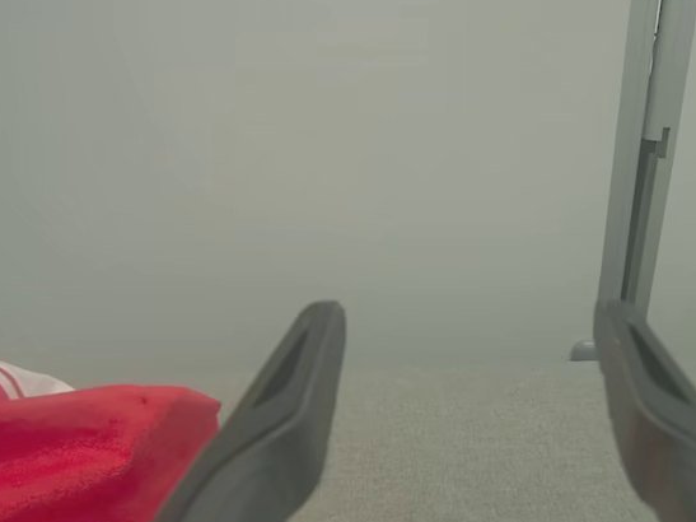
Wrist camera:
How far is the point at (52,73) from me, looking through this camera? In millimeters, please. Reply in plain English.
The point at (52,73) sits 678mm from the camera.
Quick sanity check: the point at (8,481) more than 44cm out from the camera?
no
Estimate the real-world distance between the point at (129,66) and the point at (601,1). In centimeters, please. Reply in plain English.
The 3D distance between the point at (129,66) and the point at (601,1) comes to 47.8cm.
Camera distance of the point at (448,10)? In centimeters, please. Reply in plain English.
In this image, the depth of the point at (448,10) is roughly 62.1cm.
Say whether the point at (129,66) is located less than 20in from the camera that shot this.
no
